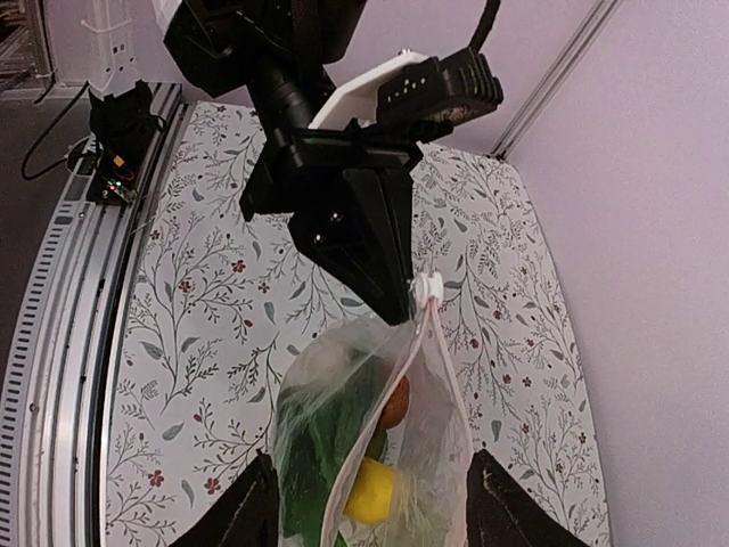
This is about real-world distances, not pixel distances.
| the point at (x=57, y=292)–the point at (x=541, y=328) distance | 29 inches. |
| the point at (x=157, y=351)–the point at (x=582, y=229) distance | 28 inches. |
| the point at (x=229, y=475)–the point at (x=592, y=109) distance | 32 inches. |
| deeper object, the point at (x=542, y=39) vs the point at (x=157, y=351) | The point at (x=542, y=39). |
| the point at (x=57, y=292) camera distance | 15 inches. |
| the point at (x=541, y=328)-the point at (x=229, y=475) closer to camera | The point at (x=229, y=475). |
